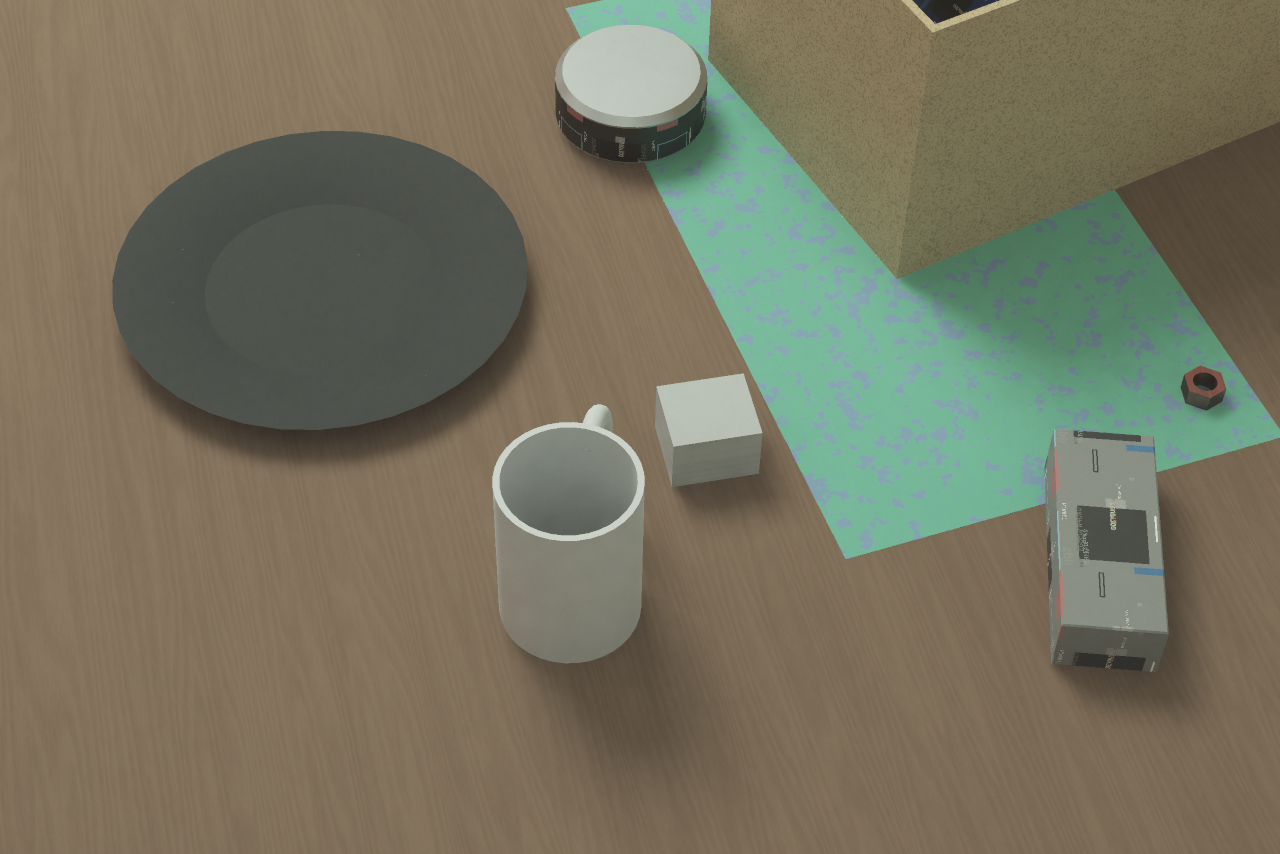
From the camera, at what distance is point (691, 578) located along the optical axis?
3.612 feet

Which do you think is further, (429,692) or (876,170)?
(876,170)

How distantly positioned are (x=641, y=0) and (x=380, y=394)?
1.144 ft

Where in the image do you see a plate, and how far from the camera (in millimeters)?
(319, 280), 1218 millimeters

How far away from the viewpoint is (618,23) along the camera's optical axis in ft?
4.464

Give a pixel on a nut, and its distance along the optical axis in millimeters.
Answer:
(1207, 381), 1181 millimeters

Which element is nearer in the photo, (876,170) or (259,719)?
(259,719)

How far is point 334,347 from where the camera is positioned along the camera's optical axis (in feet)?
3.895

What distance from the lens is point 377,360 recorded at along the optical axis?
3.878 feet

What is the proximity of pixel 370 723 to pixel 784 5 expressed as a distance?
1.474 ft

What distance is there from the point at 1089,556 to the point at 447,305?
359 mm

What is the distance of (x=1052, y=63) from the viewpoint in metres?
1.166

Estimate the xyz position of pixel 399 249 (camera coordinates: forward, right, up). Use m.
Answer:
(1.233, -0.129, 0.095)

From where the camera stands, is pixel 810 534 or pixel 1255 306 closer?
pixel 810 534

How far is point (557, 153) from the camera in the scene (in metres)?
1.289

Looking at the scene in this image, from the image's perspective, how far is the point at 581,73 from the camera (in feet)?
4.197

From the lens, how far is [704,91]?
1278mm

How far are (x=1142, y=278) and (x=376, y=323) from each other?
1.339 ft

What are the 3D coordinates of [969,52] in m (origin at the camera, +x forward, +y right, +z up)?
(1.125, 0.161, 0.183)
